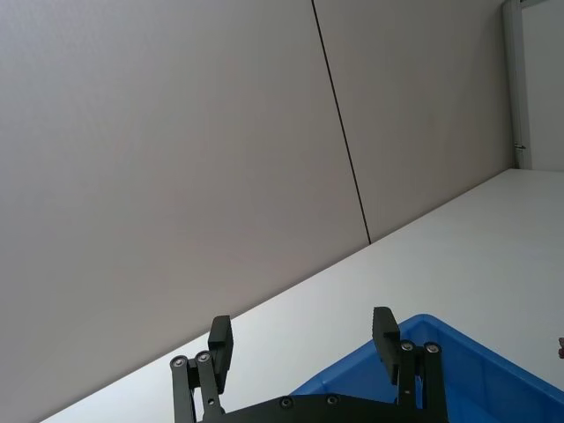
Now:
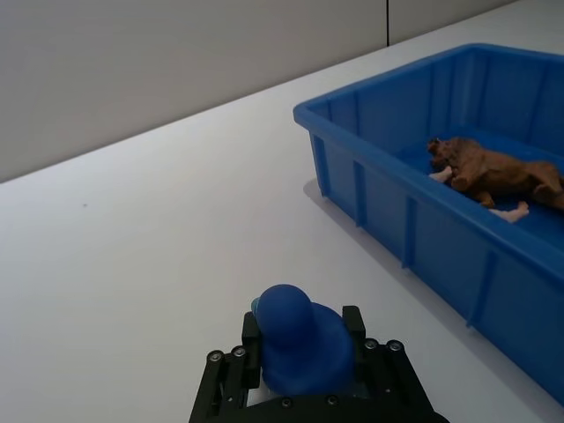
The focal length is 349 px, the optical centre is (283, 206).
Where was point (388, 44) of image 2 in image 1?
[369, 241]
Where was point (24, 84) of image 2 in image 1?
[53, 342]
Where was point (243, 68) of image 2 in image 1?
[242, 288]
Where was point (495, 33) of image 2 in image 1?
[461, 229]
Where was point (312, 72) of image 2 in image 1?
[304, 278]
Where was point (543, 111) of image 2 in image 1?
[491, 393]
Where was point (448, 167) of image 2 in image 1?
out of view
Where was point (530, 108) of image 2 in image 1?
[481, 386]
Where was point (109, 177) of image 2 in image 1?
out of view
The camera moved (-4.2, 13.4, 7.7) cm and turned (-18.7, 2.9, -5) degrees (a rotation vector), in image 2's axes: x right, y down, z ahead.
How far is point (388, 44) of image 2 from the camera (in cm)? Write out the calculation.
In image 1: (369, 241)
Lens distortion: small
Without the rotation = (369, 241) rotated by (18.7, -2.9, 5) degrees = (353, 133)
Shift in y = 133 - 44 = 89 px
Pixels from centre = 133 - 206 = -73 px
Depth = (focal length * move down - pixels from centre * move ahead) / shift = (349 * 13.4 - (-73) * 7.7) / 89 = (4676.6 - (-562.1)) / 89 = 5238.7 / 89 = 58.9 cm
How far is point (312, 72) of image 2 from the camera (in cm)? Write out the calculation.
In image 1: (304, 278)
Lens distortion: small
Without the rotation = (304, 278) rotated by (18.7, -2.9, 5) degrees = (285, 164)
Shift in y = 164 - 72 = 92 px
Pixels from centre = 164 - 206 = -42 px
Depth = (focal length * move down - pixels from centre * move ahead) / shift = (349 * 13.4 - (-42) * 7.7) / 92 = (4676.6 - (-323.4)) / 92 = 5000 / 92 = 54.3 cm
